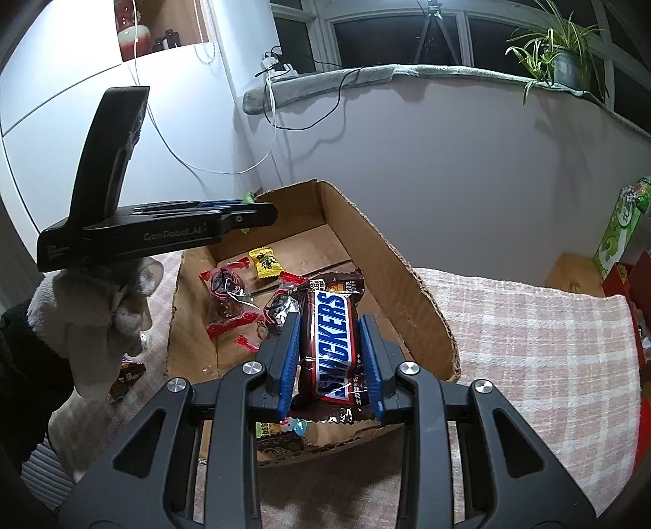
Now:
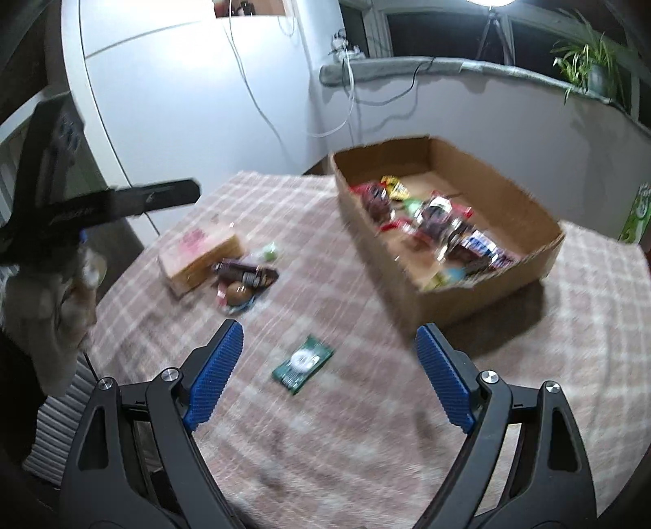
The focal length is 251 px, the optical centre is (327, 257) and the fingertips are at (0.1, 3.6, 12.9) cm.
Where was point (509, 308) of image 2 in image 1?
[364, 453]
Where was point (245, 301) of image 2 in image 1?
[121, 393]
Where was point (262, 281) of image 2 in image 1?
[128, 378]
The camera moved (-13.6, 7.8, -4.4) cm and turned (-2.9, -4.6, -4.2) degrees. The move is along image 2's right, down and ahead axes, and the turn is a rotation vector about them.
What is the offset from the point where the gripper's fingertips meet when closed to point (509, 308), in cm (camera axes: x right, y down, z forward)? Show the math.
Match in image 1: (364, 453)
Lens distortion: too large to triangulate
Depth by eye ≈ 17.6 cm
Right of the camera ≈ 16.1 cm
Down from the camera ≈ 4.6 cm
Offset = (right, down, depth) − fingertips = (16.1, 4.6, 17.6) − (0.1, 3.6, 12.9) = (16.0, 1.0, 4.7) cm
Between the fingers? no
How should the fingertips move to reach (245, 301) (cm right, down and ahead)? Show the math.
Match in image 1: (121, 393)
Lens distortion: too large to triangulate
Depth by eye ≈ 23.2 cm
Right of the camera ≈ -7.9 cm
Down from the camera ≈ 4.3 cm
Offset = (right, down, depth) − fingertips = (-7.9, 4.3, 23.2) − (0.1, 3.6, 12.9) = (-8.0, 0.7, 10.3) cm
Between the fingers? no
